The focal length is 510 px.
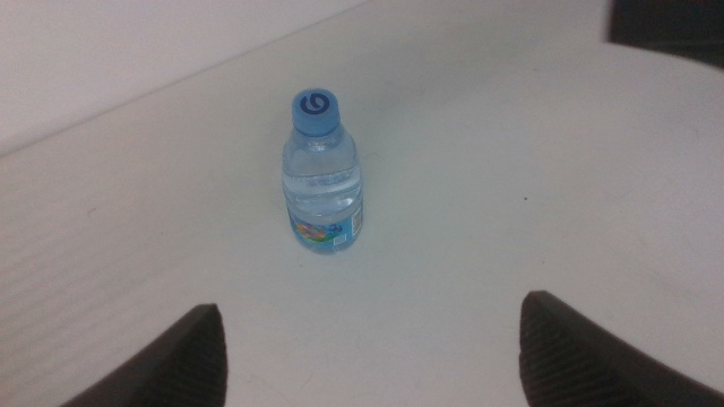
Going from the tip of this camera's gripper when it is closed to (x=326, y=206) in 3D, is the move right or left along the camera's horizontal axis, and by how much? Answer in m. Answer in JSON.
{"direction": "left", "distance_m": 0.036}

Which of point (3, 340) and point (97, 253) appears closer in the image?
point (3, 340)

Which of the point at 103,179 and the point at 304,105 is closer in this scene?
the point at 304,105

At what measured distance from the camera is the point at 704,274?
0.447 meters

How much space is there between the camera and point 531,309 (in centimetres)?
11.1

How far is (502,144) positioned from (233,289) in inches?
12.06

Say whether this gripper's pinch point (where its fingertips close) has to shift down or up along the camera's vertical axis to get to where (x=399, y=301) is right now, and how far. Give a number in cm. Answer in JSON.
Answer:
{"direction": "down", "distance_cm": 5.3}

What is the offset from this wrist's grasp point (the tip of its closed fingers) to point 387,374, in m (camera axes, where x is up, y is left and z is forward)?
(-0.103, -0.012, 0.281)

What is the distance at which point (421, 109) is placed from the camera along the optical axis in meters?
0.567

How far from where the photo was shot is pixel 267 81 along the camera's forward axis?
595 mm

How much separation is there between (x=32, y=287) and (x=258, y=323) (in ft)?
0.671

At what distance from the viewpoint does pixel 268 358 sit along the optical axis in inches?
16.08

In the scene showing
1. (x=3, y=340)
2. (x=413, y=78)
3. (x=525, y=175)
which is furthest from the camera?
(x=413, y=78)

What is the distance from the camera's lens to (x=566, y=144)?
53.5cm

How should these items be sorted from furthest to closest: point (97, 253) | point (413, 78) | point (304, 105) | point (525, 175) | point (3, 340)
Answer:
point (413, 78) > point (525, 175) > point (97, 253) > point (3, 340) > point (304, 105)

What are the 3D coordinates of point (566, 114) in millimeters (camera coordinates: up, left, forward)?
(99, -216, 559)

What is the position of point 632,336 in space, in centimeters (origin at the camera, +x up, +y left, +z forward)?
(-10.5, -21.4, 41.6)

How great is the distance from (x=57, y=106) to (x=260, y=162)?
0.216 m

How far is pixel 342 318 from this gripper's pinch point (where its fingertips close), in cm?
31.6

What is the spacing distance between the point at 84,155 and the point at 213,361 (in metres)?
0.511

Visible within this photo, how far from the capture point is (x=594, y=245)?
465 mm

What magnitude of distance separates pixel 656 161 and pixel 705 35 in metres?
0.356

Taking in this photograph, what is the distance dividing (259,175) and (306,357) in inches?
7.69

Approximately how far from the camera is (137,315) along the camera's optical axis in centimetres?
43.1

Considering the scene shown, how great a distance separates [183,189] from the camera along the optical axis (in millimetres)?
507

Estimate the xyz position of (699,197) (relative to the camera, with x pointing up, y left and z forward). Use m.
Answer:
(0.008, -0.319, 0.494)

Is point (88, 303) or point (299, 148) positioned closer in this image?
point (299, 148)
